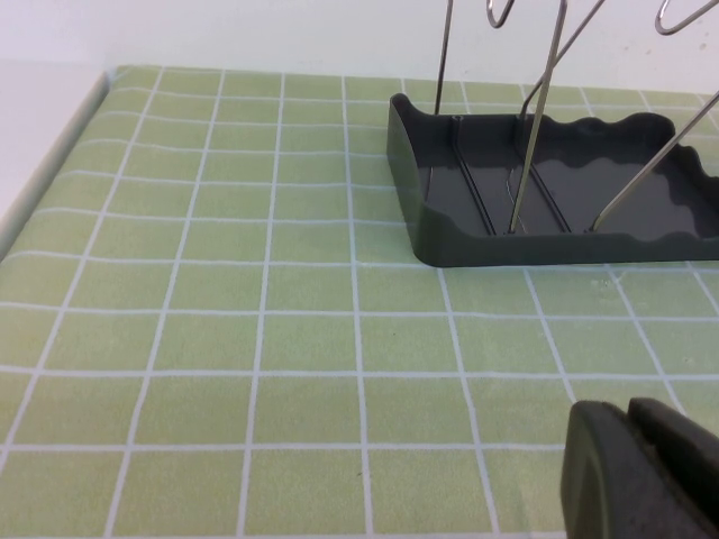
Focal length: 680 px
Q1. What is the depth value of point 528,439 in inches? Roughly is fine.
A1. Point 528,439 has a depth from the camera of 12 inches.

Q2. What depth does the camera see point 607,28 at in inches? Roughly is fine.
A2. In this image, the depth of point 607,28 is roughly 22 inches.

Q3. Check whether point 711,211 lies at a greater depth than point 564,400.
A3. Yes.

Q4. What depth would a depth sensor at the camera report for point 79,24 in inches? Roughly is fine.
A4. The distance between the lens and point 79,24 is 22 inches.

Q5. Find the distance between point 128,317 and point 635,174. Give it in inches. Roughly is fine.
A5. The vector from point 128,317 to point 635,174 has a length of 14 inches.

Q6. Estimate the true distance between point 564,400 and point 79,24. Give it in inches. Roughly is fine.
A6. Point 79,24 lies at a distance from point 564,400 of about 19 inches.

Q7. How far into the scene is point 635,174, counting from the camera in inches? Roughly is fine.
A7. Relative to the camera, point 635,174 sits at a depth of 19 inches.

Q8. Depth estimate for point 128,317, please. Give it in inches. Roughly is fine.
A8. Point 128,317 appears at a camera distance of 14 inches.

